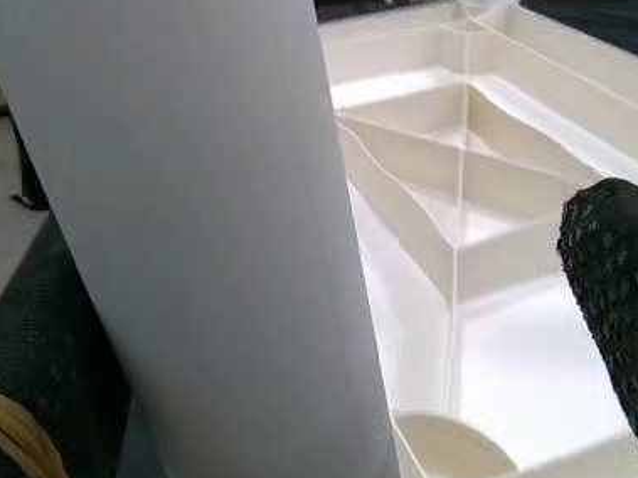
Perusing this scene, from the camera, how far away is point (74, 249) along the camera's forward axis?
2.76 inches

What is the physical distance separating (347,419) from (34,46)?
0.179 feet

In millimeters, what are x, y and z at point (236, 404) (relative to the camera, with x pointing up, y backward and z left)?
(-19, -77, 9)

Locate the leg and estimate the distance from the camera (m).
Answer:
(155,189), 0.063 m

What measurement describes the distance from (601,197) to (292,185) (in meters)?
0.049

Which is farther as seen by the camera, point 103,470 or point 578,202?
point 578,202

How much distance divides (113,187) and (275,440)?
0.119 feet

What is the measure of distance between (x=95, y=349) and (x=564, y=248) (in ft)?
0.221

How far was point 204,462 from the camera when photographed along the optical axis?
0.083m

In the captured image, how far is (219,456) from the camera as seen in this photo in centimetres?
8.2

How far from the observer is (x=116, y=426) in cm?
7.6

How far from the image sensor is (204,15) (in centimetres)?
5.8

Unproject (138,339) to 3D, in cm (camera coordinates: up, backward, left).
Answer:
(-1.1, -7.2, 1.9)

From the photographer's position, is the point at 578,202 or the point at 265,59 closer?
the point at 265,59

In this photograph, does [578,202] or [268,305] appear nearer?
[268,305]

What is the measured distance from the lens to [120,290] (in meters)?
0.069

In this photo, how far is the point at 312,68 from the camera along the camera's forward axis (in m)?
0.068

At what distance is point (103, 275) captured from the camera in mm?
69
